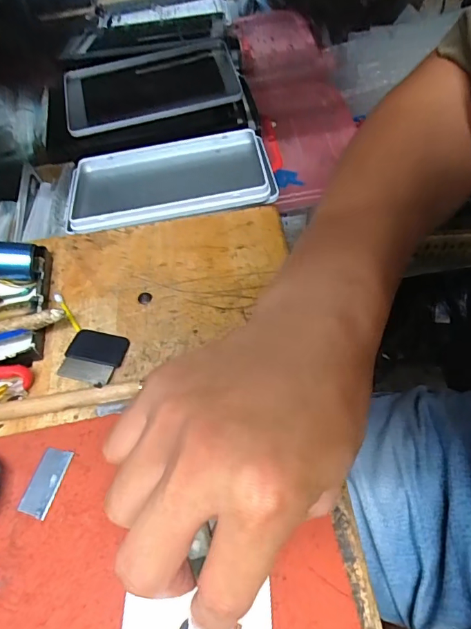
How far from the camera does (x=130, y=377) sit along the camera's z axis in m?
0.299

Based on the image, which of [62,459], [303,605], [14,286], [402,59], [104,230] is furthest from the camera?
[402,59]

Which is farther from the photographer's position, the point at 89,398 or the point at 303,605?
the point at 89,398

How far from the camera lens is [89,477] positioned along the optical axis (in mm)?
257

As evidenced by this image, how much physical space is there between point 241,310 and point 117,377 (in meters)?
0.098

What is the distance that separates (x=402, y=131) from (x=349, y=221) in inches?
2.96

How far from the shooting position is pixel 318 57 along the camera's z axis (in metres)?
0.539

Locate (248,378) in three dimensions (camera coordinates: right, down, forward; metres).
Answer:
(0.005, 0.025, 0.173)

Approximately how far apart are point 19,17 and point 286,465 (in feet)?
2.299

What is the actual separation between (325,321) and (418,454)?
0.928 feet

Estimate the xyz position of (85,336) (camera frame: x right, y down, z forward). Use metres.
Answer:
(-0.107, 0.016, 0.315)

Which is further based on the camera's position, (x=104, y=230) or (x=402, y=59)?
(x=402, y=59)

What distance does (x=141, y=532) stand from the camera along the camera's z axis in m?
0.152

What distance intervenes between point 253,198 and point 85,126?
187 mm

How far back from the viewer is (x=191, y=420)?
15.8 cm

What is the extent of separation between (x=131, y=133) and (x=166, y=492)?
14.22 inches

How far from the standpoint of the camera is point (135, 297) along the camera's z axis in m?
0.337

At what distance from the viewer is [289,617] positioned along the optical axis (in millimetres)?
212

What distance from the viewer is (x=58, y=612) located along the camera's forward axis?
221 millimetres

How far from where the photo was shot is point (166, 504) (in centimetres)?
15.1

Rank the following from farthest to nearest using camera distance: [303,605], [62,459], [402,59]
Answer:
[402,59] → [62,459] → [303,605]

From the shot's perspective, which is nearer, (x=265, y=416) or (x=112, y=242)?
(x=265, y=416)

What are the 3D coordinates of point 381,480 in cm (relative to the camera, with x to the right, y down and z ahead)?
(13.5, 15.3, 40.8)
